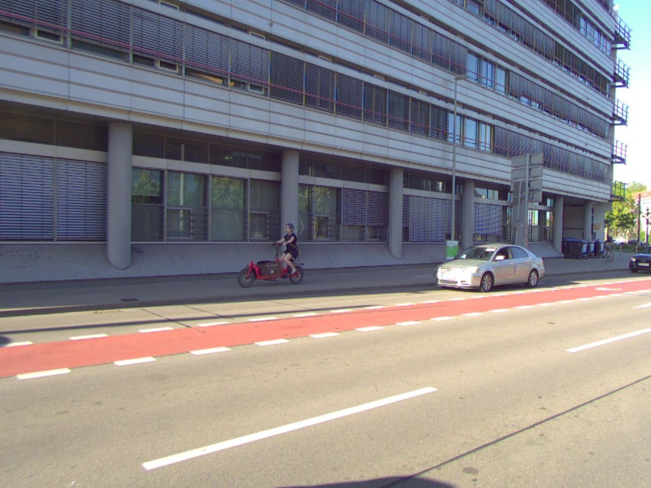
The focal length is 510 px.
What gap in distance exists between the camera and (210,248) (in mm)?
16631

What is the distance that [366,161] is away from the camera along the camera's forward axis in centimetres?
2161

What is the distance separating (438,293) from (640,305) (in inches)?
198

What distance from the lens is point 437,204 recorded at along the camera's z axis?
83.2 ft

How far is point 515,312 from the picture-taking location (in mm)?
10543

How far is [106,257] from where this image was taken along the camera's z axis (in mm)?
14314

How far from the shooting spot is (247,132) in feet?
54.1

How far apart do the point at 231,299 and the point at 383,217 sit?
11197 mm

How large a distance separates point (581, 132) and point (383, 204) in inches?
821

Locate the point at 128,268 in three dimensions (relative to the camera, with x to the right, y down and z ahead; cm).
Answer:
(-543, 65, 1445)

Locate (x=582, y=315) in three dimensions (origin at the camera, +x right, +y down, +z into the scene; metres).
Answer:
(5.24, 1.40, 10.12)

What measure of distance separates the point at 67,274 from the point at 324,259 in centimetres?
890

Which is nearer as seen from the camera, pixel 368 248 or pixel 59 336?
pixel 59 336

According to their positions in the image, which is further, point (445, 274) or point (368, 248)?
point (368, 248)

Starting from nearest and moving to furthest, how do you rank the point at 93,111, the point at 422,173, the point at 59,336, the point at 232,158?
the point at 59,336, the point at 93,111, the point at 232,158, the point at 422,173

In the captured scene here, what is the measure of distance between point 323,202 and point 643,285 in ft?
39.3

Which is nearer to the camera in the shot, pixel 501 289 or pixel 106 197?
pixel 106 197

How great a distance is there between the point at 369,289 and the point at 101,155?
8461 mm

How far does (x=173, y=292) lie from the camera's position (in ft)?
42.4

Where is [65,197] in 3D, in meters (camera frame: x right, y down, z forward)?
(-6.92, -1.21, 14.02)

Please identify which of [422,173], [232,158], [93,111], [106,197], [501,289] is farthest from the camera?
[422,173]

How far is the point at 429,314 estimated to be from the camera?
1031 cm

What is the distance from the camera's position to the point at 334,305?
1184 cm
